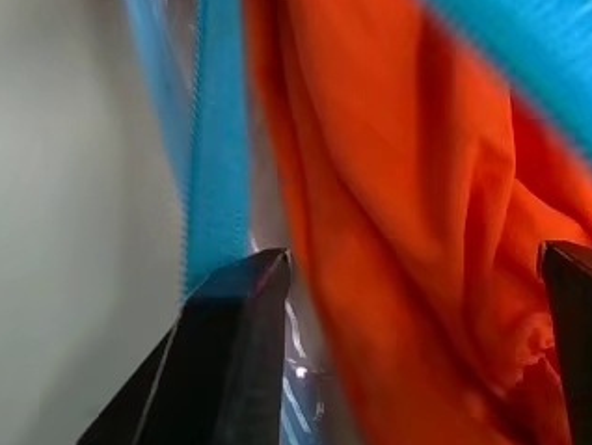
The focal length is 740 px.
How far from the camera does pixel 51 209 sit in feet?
0.459

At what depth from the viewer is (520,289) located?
0.336 ft

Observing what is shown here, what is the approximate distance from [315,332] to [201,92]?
4.0cm

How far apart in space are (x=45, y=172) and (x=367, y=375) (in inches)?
2.92

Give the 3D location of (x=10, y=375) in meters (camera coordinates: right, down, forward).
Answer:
(-0.046, 0.025, 0.125)

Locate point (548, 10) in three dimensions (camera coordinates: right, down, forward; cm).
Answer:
(2.3, -1.9, 6.4)

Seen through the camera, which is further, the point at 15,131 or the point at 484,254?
the point at 15,131

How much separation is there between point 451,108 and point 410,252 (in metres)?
0.022

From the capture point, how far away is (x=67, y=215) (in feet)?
0.459

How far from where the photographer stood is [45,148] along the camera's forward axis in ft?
0.475

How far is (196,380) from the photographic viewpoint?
0.069m

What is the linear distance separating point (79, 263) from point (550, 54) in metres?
0.097

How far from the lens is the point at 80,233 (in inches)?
5.47

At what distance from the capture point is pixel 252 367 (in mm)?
73

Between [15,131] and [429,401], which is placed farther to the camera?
[15,131]

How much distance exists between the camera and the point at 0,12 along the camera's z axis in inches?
6.11

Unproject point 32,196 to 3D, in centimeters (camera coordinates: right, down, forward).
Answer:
(-4.8, -0.5, 14.0)

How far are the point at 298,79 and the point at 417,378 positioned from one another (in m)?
0.049

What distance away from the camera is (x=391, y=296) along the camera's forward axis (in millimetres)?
108

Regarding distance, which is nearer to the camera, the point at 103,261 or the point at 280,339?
the point at 280,339
